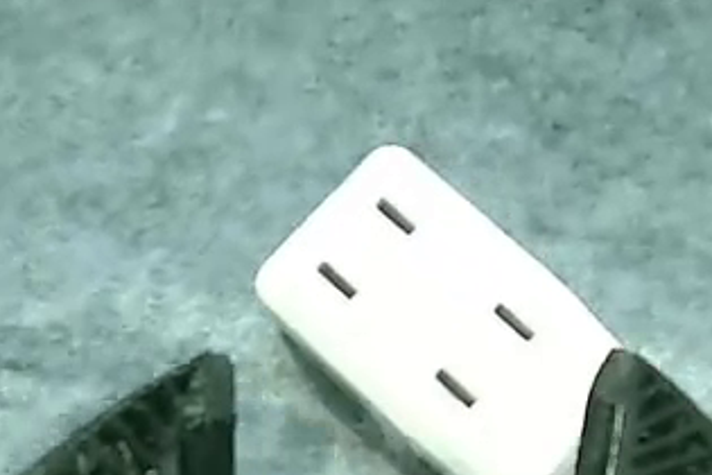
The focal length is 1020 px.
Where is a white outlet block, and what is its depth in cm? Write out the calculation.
Pixel: (446, 331)
Endpoints: (385, 420), (532, 257)
Apparent size = √((532 − 385)² + (420 − 257)²) = 219 px
Actual size ≈ 3.0 cm
Distance = focal length × actual size ÷ apparent size = 1020 × 3.0 ÷ 219 = 14.0 cm
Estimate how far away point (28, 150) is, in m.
0.17
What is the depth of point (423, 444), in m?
0.14
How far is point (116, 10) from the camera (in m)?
0.18
